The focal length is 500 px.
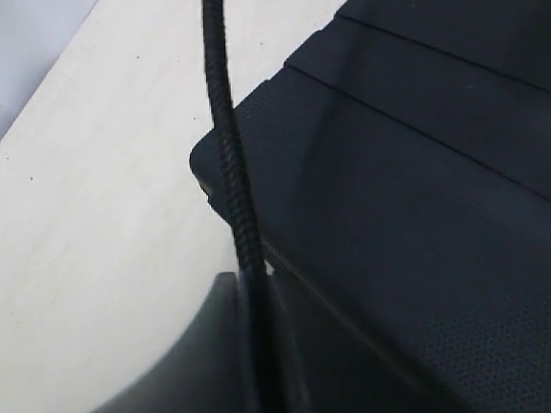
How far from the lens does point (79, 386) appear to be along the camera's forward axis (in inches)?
11.15

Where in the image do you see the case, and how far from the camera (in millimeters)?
(419,201), 183 millimeters

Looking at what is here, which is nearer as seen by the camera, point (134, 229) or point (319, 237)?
point (319, 237)

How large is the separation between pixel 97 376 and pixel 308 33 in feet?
0.89

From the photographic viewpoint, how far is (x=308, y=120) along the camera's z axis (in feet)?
0.74

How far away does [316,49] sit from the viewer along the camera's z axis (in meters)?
0.25

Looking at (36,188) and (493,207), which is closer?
(493,207)

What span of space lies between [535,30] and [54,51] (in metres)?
0.47

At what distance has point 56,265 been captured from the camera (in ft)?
1.14

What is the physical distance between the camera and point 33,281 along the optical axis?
34.9 cm

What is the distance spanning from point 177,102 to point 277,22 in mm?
100

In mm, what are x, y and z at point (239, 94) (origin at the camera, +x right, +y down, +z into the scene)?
(-27, -82, 365)

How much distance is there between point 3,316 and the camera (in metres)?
0.34

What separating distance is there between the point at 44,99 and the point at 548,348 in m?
0.48

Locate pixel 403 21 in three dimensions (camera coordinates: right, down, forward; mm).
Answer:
(59, -85, 235)

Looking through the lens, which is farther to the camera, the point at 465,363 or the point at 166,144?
the point at 166,144

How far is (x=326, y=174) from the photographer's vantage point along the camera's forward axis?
0.675 ft

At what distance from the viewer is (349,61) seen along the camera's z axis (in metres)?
0.24

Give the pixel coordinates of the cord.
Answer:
[228, 150]
